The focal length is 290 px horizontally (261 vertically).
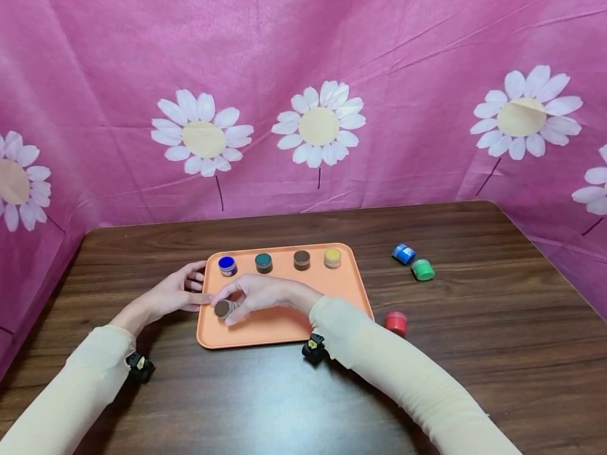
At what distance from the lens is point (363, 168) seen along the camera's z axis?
2.138 ft

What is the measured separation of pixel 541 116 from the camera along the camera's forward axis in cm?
55.6

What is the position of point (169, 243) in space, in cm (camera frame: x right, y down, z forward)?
(-30.2, 4.0, 63.8)

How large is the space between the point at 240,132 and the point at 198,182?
15.8 centimetres

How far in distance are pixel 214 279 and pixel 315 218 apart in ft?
0.940

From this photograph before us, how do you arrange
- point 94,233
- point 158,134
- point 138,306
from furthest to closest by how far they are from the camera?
point 94,233
point 158,134
point 138,306

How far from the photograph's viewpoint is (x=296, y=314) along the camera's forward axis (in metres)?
0.527

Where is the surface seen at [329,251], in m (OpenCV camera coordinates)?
(0.051, 0.054, 0.585)

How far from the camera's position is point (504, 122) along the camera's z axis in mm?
606

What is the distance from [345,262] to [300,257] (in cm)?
9.3

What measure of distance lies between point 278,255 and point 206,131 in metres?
0.299

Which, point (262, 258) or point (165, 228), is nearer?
point (262, 258)

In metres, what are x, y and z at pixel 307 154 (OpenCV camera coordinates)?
(0.008, -0.172, 0.623)

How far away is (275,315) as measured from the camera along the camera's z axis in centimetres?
52.4

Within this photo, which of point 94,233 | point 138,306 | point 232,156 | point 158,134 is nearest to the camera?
point 138,306

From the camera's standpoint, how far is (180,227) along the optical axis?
2.233 ft

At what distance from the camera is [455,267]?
0.598 meters

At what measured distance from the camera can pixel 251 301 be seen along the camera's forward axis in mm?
455

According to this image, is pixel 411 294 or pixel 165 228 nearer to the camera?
pixel 411 294

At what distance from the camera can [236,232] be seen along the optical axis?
0.664 meters

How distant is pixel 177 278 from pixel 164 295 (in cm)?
5.3

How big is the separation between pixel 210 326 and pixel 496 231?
64.5 centimetres
